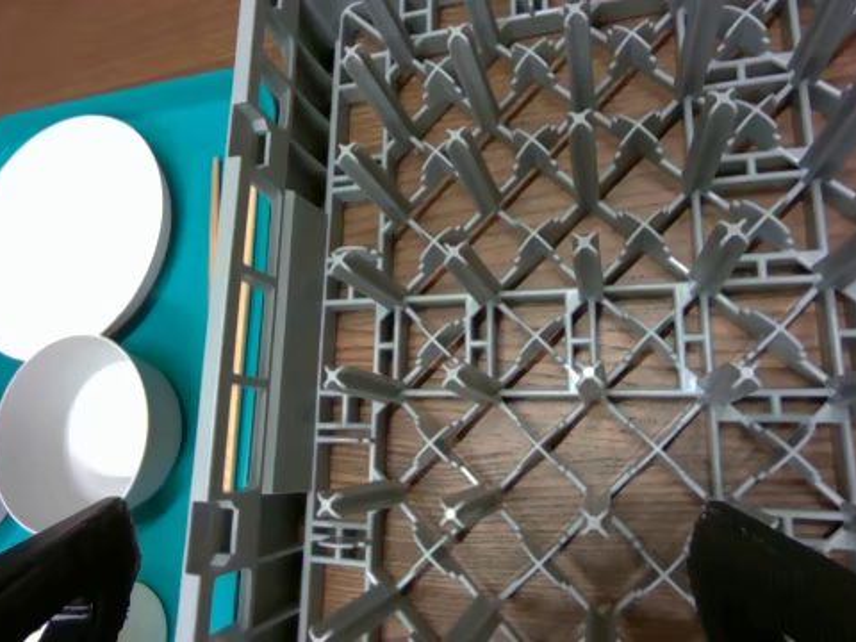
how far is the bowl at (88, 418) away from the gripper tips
0.369 meters.
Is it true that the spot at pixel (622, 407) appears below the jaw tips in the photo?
No.
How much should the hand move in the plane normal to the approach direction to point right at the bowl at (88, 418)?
Left by 0.221 meters; down by 0.153 meters.
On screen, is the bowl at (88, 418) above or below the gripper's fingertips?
Above.
